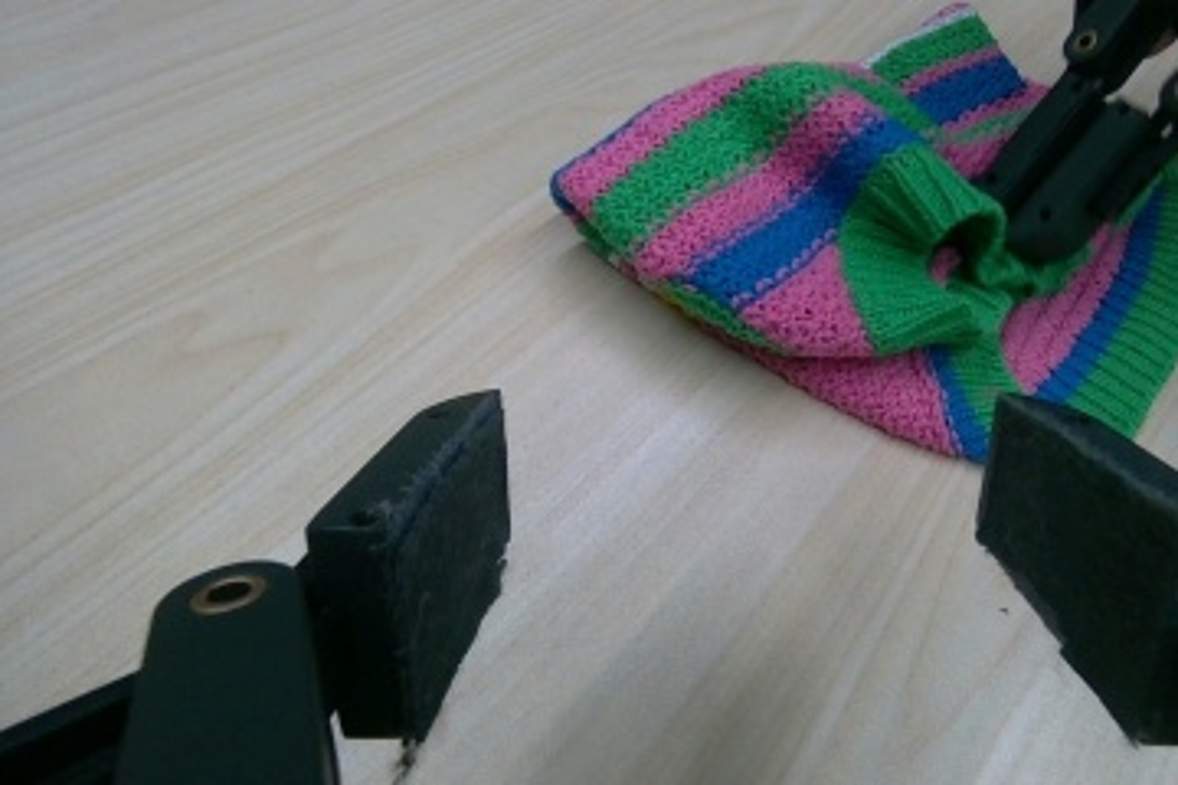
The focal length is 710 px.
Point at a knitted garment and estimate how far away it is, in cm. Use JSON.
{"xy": [777, 201], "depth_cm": 17.5}
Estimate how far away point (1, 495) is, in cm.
14.7
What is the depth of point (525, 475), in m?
0.157
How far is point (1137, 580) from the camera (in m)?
0.072
